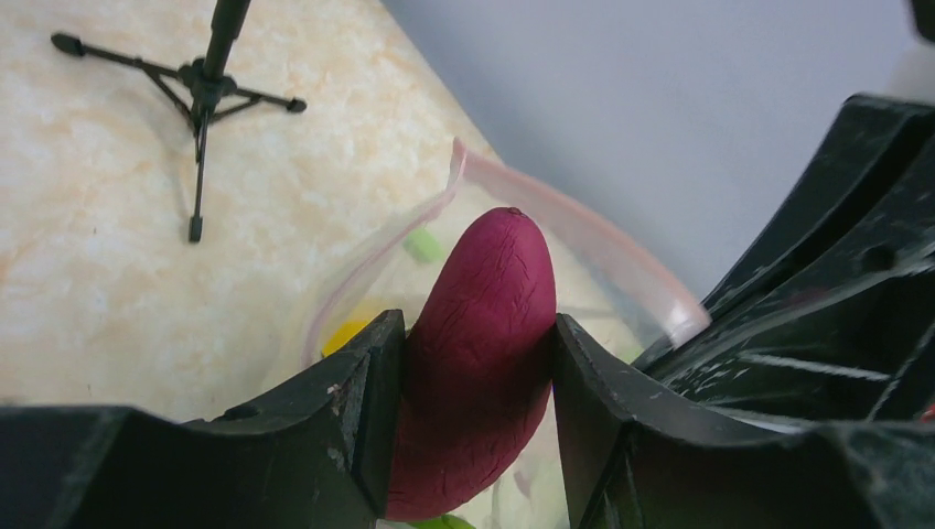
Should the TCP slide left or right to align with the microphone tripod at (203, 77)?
Going by the photo, left.
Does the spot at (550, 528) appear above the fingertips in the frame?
No.
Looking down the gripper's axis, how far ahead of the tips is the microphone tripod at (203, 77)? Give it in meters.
0.271m more.
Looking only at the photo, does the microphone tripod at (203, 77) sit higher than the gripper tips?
Yes.
